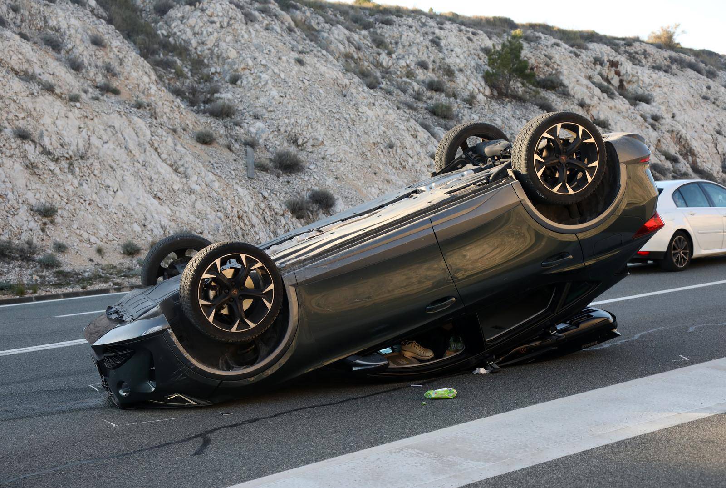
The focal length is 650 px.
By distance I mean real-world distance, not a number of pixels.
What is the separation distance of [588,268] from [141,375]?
3494 mm

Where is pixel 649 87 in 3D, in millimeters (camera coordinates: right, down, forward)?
(17165, -9376, 39031)

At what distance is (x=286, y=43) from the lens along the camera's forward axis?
28.0m

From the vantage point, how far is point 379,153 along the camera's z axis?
25594mm

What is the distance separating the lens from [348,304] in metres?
4.65

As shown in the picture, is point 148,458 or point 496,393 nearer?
point 148,458

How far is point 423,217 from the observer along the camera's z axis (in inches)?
191

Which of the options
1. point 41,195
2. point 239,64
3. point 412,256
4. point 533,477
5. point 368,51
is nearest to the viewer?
point 533,477

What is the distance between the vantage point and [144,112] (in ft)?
71.7

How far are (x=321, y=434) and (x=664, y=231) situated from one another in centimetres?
905

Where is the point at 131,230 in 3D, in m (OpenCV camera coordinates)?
(-6.53, -0.39, 18.42)

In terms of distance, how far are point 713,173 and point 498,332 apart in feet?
118

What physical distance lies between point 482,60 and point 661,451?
34.3 metres

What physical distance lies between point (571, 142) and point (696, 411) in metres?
2.17

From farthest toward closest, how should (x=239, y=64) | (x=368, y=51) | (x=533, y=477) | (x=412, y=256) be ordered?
(x=368, y=51), (x=239, y=64), (x=412, y=256), (x=533, y=477)

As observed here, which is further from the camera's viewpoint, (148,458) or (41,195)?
(41,195)

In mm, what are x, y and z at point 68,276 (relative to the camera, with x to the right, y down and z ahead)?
(-7017, 762, 15539)

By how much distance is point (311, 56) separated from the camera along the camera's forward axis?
27906 mm

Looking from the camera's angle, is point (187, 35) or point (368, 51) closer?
point (187, 35)

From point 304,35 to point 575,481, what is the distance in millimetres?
28819

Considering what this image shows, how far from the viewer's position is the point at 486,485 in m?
3.20

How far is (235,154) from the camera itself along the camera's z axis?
2298 cm

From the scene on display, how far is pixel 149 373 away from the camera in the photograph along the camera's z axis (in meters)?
4.56
